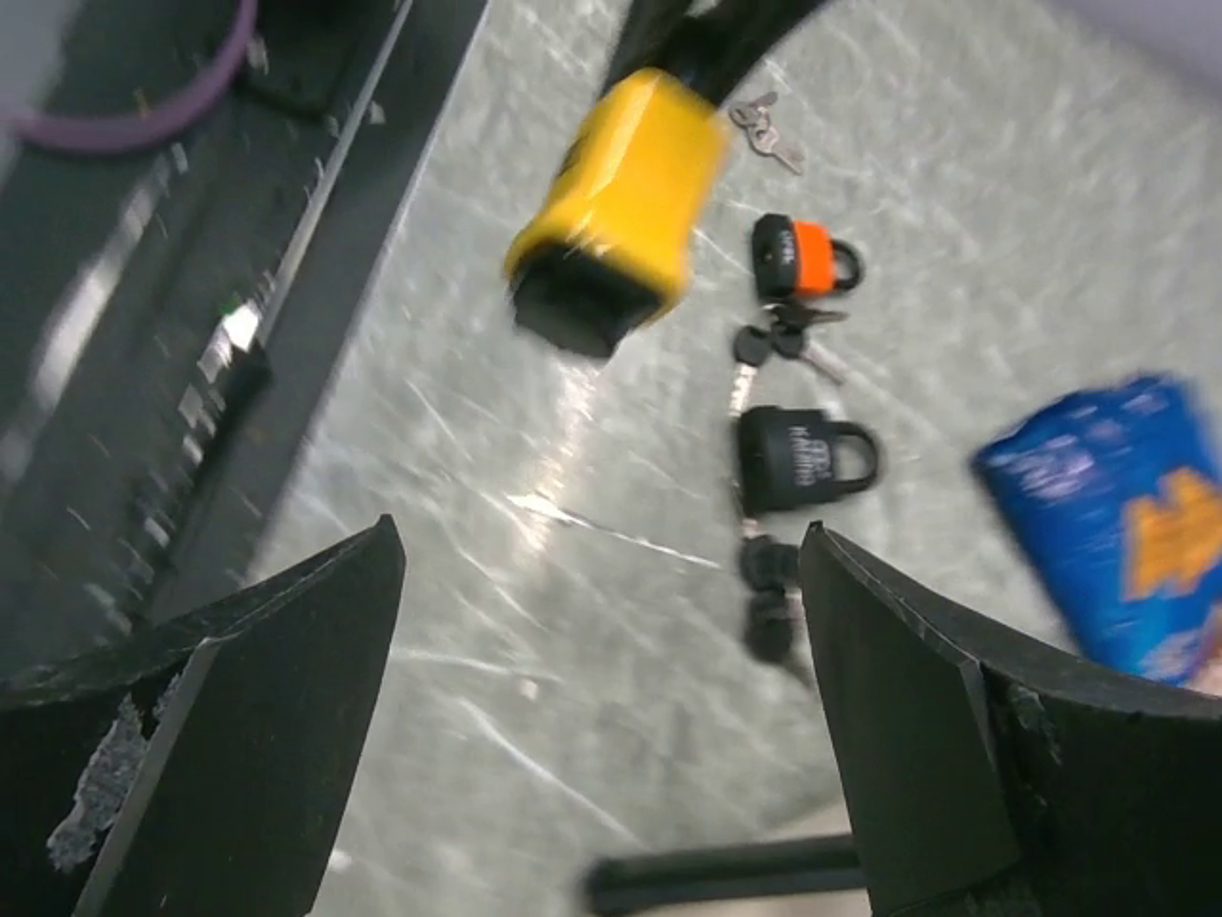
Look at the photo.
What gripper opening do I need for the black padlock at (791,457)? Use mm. Around 53 mm
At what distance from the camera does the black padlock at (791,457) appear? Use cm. Around 39.5 cm
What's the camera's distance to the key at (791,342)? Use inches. Around 17.2 in
